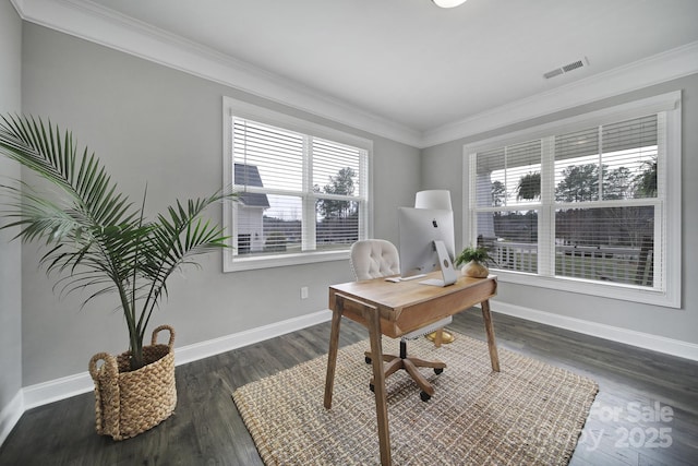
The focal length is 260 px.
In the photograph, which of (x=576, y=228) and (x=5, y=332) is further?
(x=576, y=228)

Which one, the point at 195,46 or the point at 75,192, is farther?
the point at 195,46

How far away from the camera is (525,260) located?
128 inches

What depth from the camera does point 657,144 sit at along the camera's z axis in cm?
242

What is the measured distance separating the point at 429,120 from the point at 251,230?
2.89m

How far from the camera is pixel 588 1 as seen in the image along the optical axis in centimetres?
175

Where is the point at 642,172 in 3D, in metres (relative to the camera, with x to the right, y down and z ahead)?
(2.81, -0.57, 2.50)

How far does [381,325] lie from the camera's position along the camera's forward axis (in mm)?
1336

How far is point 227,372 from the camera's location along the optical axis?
2.06 metres

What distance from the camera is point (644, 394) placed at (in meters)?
1.76

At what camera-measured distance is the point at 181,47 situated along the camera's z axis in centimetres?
216

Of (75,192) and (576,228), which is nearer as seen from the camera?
(75,192)

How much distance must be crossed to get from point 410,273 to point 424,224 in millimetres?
333

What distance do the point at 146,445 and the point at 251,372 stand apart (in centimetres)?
75

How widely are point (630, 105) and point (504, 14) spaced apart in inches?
69.9

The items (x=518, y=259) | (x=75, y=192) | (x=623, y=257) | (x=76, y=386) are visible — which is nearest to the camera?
(x=75, y=192)

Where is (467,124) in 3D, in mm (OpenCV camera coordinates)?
(1669, -1523, 3686)

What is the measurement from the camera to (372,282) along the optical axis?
1.87 meters

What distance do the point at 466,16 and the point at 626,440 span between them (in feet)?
9.12

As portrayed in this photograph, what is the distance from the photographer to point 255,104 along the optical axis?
259 cm

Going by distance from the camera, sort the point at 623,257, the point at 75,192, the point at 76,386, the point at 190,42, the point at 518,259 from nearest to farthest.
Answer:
the point at 75,192
the point at 76,386
the point at 190,42
the point at 623,257
the point at 518,259

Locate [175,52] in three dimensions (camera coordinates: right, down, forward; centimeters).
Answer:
(-143, -147, 214)

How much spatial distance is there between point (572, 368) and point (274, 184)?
3.09 m
